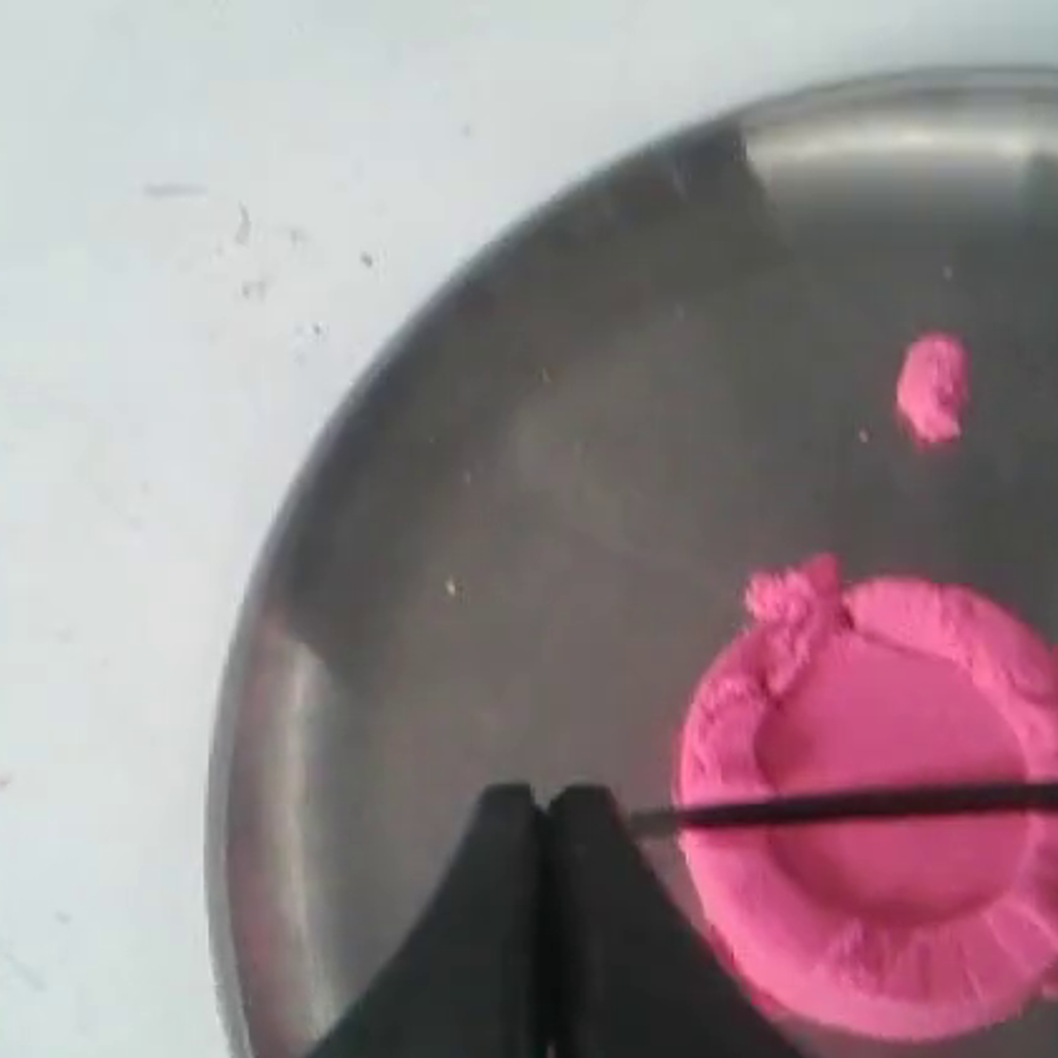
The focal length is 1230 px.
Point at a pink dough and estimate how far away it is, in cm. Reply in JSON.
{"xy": [936, 378], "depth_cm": 23.5}
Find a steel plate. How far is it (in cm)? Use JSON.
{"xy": [639, 413], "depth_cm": 24.8}
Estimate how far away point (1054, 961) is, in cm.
17.6
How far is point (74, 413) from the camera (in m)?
0.290
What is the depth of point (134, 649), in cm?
25.8
